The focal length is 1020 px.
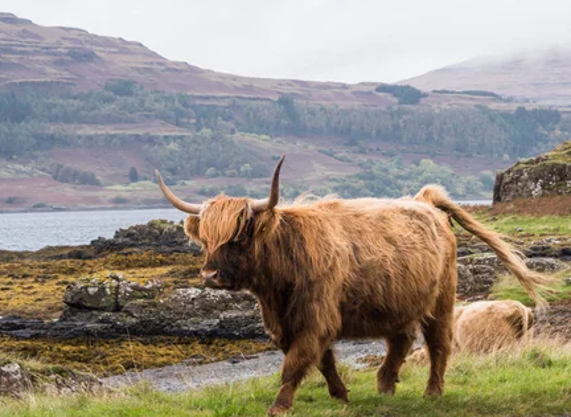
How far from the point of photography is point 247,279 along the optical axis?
9.77 m

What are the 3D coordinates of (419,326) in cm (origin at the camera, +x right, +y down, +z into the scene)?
(148, 130, 1113)

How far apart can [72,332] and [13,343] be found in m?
1.36

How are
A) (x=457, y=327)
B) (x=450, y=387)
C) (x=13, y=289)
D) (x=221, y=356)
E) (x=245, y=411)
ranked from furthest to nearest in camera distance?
(x=13, y=289) > (x=221, y=356) > (x=457, y=327) > (x=450, y=387) > (x=245, y=411)

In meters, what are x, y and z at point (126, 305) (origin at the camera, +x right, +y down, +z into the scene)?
(-3.92, 2.38, 25.11)

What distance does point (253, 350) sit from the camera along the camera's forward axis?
2316 cm

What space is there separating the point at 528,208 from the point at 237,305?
34.0 meters

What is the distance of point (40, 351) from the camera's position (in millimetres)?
22874

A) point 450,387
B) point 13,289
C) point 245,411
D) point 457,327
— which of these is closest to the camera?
point 245,411

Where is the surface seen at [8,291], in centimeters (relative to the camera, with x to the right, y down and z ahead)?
(-942, 284, 3483)

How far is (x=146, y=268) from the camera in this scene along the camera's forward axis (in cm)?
3699

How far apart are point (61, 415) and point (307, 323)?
2.41 metres

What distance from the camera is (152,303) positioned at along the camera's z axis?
81.8 ft

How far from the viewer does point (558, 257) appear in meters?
34.3

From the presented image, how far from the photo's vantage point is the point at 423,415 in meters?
9.64

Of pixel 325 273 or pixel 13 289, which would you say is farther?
pixel 13 289

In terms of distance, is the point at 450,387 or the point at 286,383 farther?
the point at 450,387

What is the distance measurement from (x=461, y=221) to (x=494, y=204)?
161 feet

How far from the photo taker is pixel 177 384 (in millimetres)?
19037

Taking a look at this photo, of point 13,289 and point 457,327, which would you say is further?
point 13,289

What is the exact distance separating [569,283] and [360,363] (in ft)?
35.6

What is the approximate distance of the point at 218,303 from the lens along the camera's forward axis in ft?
82.6

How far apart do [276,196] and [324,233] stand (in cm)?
90
